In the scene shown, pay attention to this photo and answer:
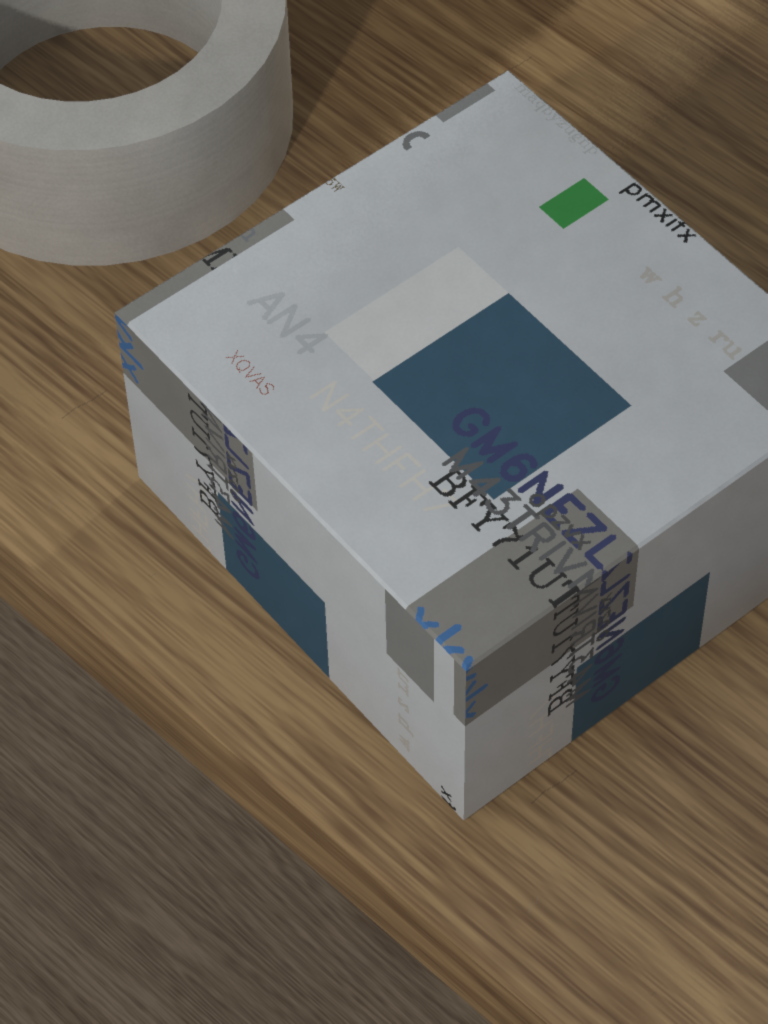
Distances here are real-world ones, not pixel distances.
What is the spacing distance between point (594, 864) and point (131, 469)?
0.554 feet

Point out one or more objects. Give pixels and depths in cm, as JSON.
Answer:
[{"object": "box", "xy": [469, 433], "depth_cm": 67.4}]

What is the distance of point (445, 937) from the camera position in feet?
2.229

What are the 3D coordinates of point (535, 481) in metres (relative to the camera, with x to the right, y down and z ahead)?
(0.036, -0.007, 0.666)

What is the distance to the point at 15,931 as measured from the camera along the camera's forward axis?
1.708m

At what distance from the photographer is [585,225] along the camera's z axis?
2.332ft

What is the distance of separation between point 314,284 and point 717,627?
0.135m

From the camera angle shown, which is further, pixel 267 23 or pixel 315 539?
pixel 267 23

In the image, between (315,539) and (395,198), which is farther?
(395,198)

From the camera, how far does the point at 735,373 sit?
0.683 metres

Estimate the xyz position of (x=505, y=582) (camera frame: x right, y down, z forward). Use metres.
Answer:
(0.028, 0.016, 0.649)

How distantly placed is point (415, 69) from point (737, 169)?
0.101 m

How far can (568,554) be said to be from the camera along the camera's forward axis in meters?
0.654

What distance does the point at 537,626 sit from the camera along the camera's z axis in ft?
2.121

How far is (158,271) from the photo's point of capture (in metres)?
0.797

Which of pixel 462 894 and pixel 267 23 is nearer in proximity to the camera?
pixel 462 894

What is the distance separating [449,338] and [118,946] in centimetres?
107.0

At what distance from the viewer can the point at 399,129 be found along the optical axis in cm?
82.6
